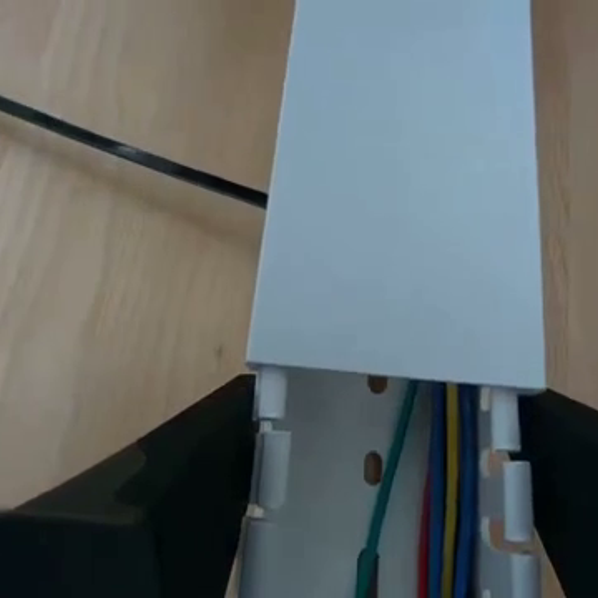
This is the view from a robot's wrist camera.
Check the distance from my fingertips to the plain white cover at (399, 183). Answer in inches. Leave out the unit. 1.7
